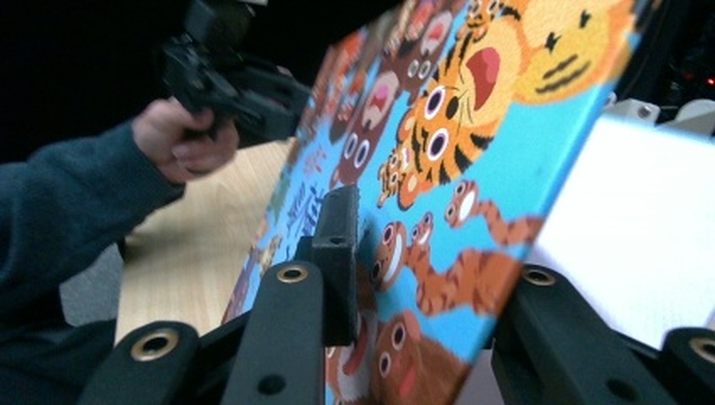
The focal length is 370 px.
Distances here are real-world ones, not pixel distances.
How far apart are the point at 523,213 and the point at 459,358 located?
2.7 centimetres

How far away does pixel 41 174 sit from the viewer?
0.314 metres

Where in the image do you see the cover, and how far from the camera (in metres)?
[439, 169], 0.089 metres

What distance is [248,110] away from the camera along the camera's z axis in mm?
271

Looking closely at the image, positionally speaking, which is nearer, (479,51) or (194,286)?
(479,51)

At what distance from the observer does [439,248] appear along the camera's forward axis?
3.08 inches

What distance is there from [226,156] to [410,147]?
263mm

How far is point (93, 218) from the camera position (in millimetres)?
332

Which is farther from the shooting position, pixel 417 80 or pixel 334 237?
pixel 417 80

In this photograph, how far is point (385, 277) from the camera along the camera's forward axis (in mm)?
93

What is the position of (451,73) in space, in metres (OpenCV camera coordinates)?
(0.026, -0.036, 0.102)

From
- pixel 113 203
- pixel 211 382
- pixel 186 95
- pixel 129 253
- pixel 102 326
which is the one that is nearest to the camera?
pixel 211 382

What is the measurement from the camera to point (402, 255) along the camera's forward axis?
0.090m

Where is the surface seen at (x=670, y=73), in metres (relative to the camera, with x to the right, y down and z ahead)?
(1.240, -0.509, 1.441)

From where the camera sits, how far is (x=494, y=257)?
0.210 feet

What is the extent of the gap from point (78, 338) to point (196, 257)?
128 millimetres

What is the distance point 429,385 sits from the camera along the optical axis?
0.067 m

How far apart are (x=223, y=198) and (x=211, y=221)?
5.0 cm
